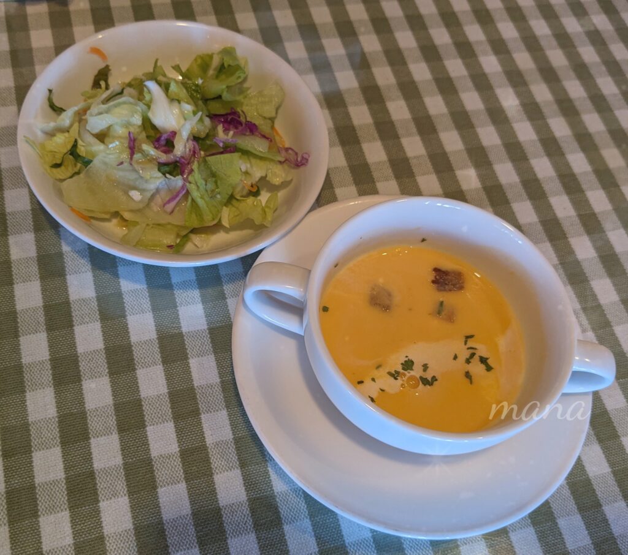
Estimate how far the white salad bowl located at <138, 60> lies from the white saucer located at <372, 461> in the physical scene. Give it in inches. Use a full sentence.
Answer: The white saucer located at <372, 461> and the white salad bowl located at <138, 60> sit about 10 inches from each other.
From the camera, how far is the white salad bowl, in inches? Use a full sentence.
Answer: The depth at the white salad bowl is 19 inches.
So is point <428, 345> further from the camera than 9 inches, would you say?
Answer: yes
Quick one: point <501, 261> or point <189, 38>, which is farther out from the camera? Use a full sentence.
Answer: Out of point <189, 38> and point <501, 261>, the one further from the camera is point <189, 38>.
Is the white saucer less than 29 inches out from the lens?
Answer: yes
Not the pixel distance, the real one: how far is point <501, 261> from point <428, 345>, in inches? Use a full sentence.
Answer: The real-world distance between point <501, 261> and point <428, 345> is approximately 2 inches.
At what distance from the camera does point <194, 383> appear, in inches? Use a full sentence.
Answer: From where the picture was taken, point <194, 383> is about 16 inches away.
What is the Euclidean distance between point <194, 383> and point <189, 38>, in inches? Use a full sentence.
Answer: Point <194, 383> and point <189, 38> sit about 8 inches from each other.
